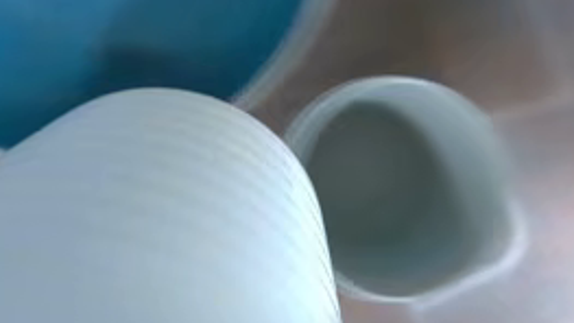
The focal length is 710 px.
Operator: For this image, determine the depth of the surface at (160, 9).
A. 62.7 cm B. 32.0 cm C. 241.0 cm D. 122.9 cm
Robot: B.
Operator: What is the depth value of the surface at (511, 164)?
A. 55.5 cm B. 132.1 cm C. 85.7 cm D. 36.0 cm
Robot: D.
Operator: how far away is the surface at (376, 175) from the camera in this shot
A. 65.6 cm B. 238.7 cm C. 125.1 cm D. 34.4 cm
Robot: D.
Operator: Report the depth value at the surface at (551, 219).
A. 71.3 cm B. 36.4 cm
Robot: B.
